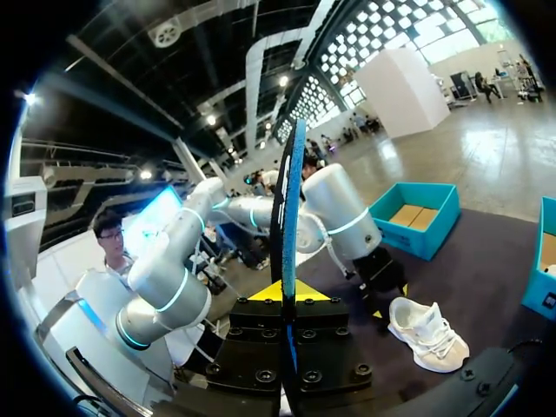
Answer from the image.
By how much does the camera's distance to the spot at (x=253, y=144) exceed its distance to the spot at (x=374, y=354)? Round it. approx. 672 cm
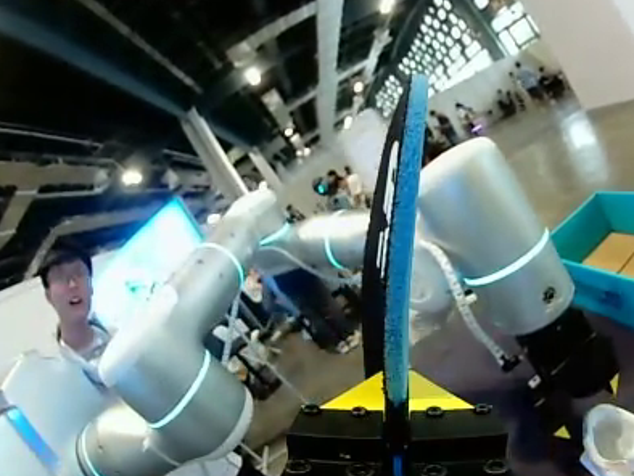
By how much does the camera's distance to the spot at (x=135, y=277) exceed its distance to the spot at (x=568, y=285)? Round it. approx. 171 cm
